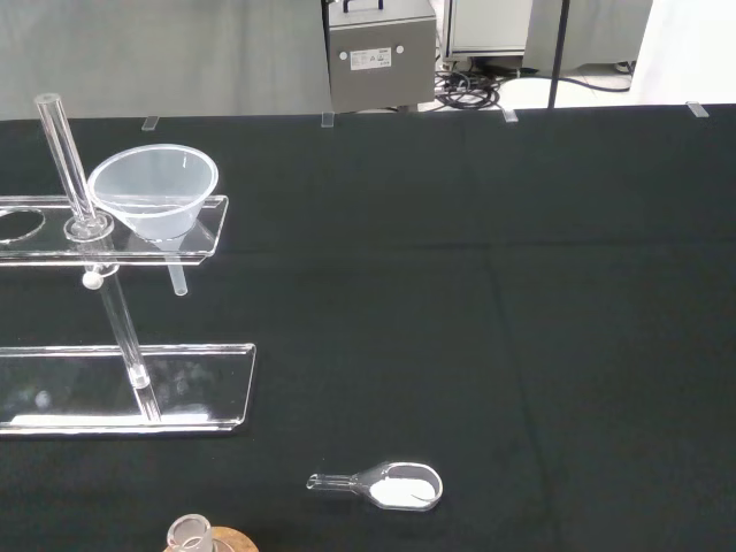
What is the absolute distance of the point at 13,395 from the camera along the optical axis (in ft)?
2.113

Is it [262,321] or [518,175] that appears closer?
[262,321]

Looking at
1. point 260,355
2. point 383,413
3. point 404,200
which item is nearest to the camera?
point 383,413

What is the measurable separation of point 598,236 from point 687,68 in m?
0.910

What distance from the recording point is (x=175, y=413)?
2.055 feet

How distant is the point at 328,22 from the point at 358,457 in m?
1.374

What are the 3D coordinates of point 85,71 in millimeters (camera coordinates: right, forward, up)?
(-716, 1777, 516)

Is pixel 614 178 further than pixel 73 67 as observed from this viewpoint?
No

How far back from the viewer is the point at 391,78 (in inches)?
71.85

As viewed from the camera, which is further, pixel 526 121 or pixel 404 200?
pixel 526 121

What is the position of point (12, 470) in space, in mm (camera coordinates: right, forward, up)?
(-296, 583, -160)

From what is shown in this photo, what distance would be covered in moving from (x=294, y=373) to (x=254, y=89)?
134.4 cm

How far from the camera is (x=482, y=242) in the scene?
0.818 m

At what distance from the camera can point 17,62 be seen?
68.77 inches

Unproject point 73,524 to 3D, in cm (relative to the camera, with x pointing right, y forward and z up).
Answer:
(-23.0, 54.6, -19.1)

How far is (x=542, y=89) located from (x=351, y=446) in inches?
96.42

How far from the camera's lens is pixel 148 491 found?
56.8cm

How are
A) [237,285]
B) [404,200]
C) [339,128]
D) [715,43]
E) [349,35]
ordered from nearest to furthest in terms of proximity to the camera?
[237,285] < [404,200] < [339,128] < [715,43] < [349,35]

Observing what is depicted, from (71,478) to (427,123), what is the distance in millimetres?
688

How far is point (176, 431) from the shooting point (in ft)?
2.007

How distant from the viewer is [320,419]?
0.622m

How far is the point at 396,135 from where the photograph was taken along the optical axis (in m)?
1.012

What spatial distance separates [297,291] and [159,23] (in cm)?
125.3
